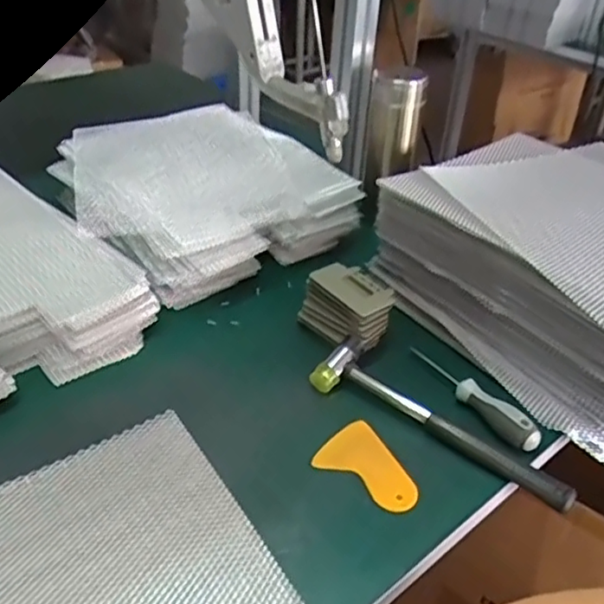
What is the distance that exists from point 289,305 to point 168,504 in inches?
11.30

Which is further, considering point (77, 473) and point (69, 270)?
point (69, 270)

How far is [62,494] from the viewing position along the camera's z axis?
510mm

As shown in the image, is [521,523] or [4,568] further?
[521,523]

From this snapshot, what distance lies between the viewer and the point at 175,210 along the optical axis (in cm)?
69.1

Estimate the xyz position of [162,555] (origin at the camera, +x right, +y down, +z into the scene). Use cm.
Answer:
(-10.2, 18.6, 46.7)

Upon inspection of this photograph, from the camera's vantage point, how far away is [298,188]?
0.740m

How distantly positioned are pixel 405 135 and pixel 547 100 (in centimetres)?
213.1

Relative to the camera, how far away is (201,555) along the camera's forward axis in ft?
1.534

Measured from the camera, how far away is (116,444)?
0.546 m

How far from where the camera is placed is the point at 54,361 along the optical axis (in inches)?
24.10

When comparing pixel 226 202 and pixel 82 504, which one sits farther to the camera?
pixel 226 202

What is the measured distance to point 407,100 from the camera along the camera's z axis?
0.777 meters

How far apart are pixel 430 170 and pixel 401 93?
0.131m

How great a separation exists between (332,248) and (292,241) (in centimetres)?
9.3

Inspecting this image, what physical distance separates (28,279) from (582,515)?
57.2 centimetres

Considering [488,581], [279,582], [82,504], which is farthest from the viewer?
[488,581]

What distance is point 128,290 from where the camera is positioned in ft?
2.062

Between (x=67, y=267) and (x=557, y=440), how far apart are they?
1.602ft

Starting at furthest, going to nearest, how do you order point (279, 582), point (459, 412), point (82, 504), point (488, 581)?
point (488, 581), point (459, 412), point (82, 504), point (279, 582)

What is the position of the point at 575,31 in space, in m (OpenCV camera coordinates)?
(0.680, -0.672, 1.589)

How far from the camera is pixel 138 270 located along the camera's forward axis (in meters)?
0.640

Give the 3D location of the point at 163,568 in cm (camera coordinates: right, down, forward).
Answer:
(-9.9, 19.1, 46.0)
